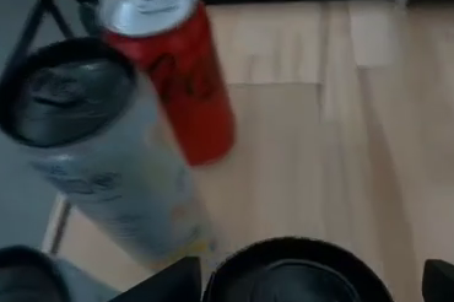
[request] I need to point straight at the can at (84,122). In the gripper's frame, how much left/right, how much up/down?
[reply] 8.2 centimeters left, 3.7 centimeters up.
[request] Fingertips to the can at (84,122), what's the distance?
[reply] Approx. 10.1 centimeters.
